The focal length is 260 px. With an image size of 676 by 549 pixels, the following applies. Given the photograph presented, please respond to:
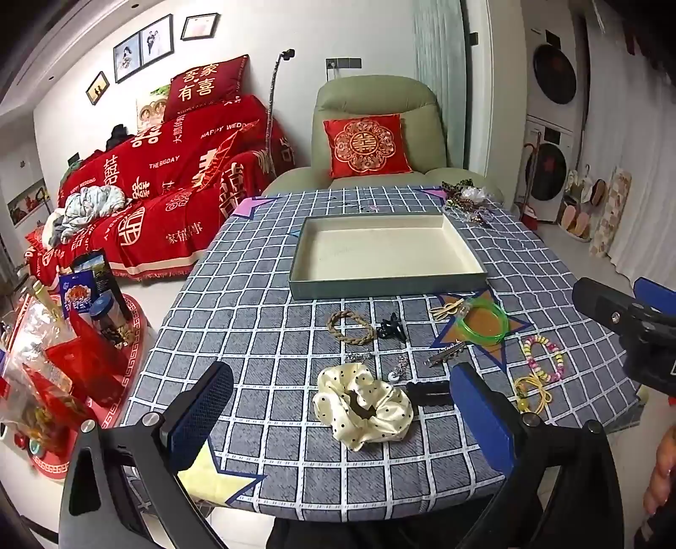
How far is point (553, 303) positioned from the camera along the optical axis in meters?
0.328

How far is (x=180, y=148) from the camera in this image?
55.31 inches

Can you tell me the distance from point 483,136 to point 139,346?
1820mm

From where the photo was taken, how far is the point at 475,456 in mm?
190

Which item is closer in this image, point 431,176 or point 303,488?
point 303,488

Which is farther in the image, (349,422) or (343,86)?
(343,86)

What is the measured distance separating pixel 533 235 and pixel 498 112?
1.034 meters

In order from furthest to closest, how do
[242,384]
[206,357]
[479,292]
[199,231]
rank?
1. [199,231]
2. [479,292]
3. [206,357]
4. [242,384]

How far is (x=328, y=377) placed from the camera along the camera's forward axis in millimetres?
238

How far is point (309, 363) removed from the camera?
0.966ft

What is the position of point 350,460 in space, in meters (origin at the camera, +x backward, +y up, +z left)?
(-0.205, -0.160, -0.009)

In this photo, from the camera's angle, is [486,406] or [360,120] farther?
[360,120]

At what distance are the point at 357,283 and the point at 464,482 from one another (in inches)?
10.93

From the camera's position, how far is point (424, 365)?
279 mm

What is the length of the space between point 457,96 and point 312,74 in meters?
1.052

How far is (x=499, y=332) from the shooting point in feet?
0.992

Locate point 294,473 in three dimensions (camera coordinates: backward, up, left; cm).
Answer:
(-19.5, -17.1, 4.3)

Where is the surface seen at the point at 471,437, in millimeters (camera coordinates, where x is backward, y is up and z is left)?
(-207, -149, -131)

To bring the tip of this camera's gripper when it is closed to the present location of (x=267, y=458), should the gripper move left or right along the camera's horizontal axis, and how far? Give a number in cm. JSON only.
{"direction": "left", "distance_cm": 7.1}

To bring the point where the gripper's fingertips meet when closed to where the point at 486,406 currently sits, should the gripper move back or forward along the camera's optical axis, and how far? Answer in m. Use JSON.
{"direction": "back", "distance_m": 0.059}

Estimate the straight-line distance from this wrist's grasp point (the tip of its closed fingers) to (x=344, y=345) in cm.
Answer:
18.6

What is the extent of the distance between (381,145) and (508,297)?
1.108 m

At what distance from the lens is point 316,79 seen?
145.8 centimetres

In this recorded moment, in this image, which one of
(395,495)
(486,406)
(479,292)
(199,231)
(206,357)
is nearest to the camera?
(486,406)

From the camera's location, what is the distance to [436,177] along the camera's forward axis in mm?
1156

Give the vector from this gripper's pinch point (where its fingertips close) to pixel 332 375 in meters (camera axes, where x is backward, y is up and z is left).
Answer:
(-0.105, -0.047, 0.008)

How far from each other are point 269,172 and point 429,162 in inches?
34.11
